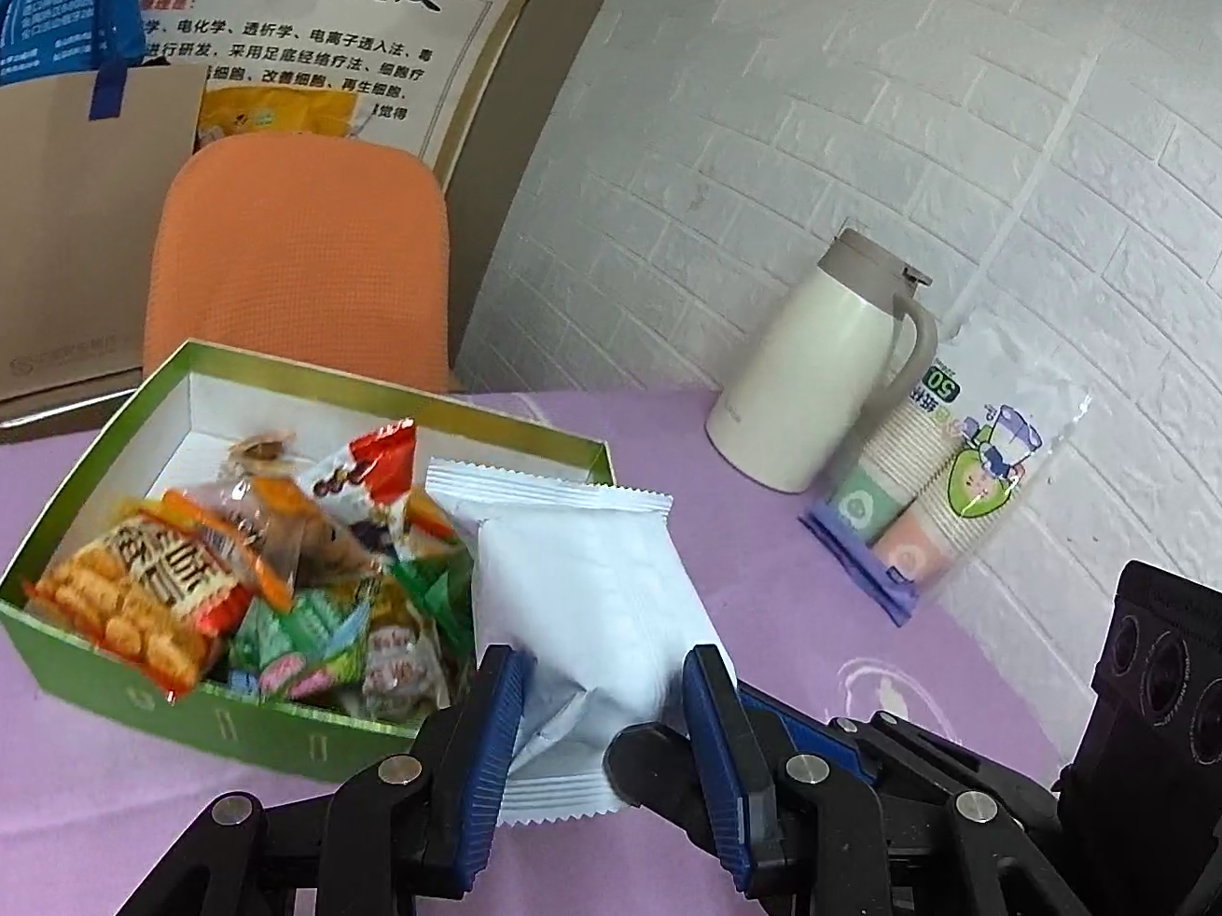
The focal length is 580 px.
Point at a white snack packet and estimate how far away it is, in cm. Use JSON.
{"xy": [582, 580], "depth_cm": 12.8}
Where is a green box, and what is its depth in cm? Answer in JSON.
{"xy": [209, 395], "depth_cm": 29.3}
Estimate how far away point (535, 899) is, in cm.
20.3
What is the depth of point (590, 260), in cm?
82.7
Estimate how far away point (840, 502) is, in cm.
51.0
